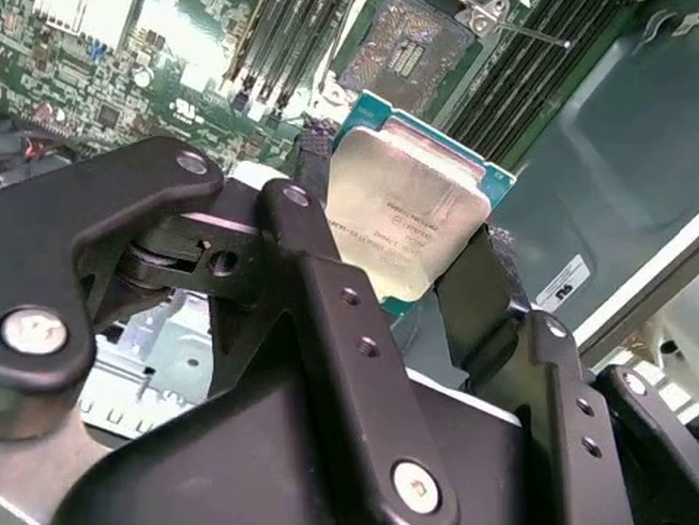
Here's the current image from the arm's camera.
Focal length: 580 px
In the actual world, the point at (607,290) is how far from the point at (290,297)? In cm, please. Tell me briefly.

The point at (607,290) and the point at (290,297) are 17.4 cm apart.

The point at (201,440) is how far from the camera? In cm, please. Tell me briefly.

The depth of the point at (201,440) is 6.3 cm.

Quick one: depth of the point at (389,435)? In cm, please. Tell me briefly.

From the lens, the point at (389,435) is about 6.6 cm away.

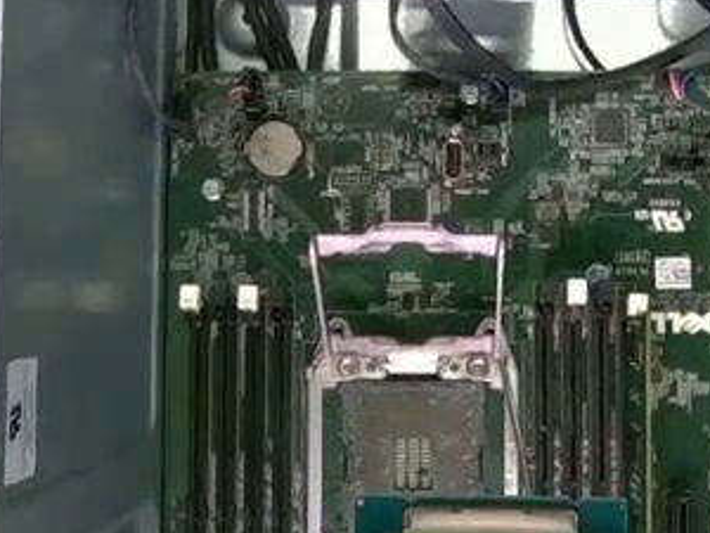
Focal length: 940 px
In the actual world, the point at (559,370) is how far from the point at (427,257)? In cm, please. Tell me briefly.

The point at (559,370) and the point at (427,257) are 6.3 cm apart.

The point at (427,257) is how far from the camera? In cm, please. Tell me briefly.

The depth of the point at (427,257) is 34.3 cm.

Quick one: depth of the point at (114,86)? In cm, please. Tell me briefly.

From the lens, the point at (114,86) is about 30.4 cm away.

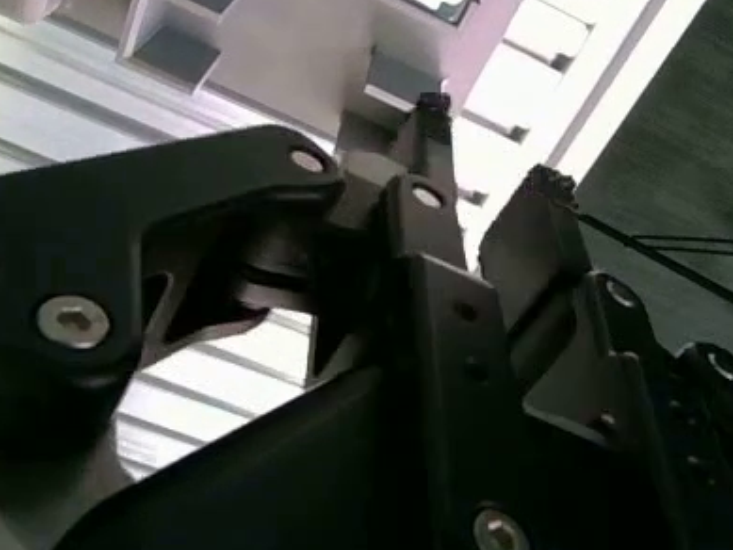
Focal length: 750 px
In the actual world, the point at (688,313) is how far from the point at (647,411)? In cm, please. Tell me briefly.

The point at (688,313) and the point at (647,411) are 147.8 cm apart.

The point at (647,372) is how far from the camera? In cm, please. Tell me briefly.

The depth of the point at (647,372) is 9.6 cm.

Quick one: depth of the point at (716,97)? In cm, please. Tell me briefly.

From the lens, the point at (716,97) is about 116.6 cm away.

